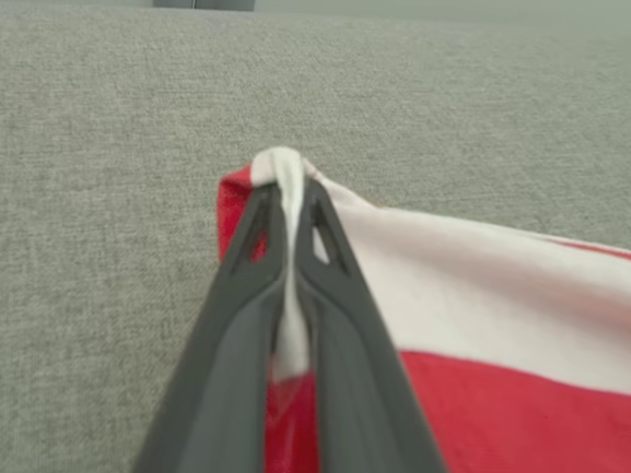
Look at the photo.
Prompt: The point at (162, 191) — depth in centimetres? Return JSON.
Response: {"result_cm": 14.7}

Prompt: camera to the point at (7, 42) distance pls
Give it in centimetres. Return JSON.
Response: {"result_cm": 17.8}

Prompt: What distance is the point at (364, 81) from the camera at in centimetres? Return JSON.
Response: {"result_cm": 21.5}

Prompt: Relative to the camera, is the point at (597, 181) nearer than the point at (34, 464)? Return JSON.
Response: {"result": false}

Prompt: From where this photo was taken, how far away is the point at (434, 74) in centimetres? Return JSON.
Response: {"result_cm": 23.4}

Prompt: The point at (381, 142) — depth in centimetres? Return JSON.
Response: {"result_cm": 18.7}

